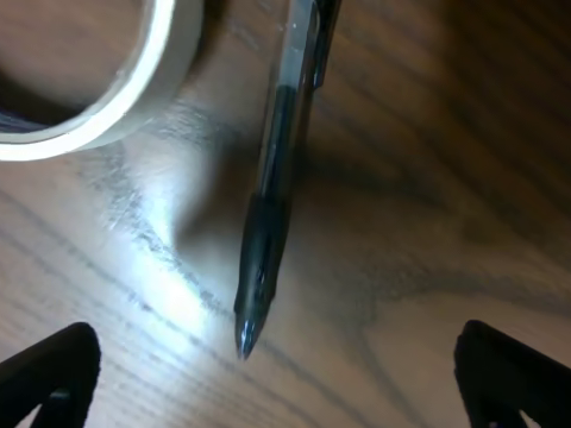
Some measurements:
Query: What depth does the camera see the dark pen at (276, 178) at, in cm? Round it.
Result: 11 cm
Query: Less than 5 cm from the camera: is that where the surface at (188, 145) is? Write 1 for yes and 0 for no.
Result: 0
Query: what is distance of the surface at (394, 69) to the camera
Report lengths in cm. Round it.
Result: 11 cm
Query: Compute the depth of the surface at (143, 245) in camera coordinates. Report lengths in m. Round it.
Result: 0.12 m
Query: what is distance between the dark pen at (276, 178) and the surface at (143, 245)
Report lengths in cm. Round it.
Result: 5 cm
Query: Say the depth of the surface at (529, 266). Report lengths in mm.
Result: 120 mm
